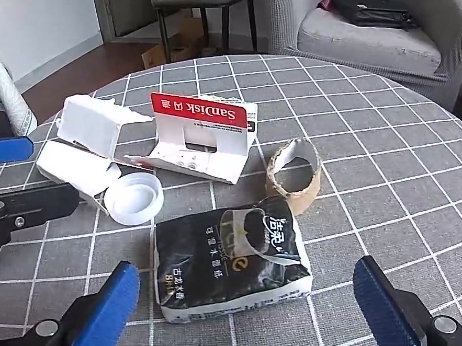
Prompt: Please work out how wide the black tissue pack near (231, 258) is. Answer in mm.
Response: 71 millimeters

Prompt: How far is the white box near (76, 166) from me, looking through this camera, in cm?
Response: 18.7 centimeters

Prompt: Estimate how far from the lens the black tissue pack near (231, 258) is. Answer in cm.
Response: 14.9 centimeters

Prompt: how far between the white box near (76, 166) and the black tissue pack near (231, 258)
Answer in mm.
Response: 117 millimeters

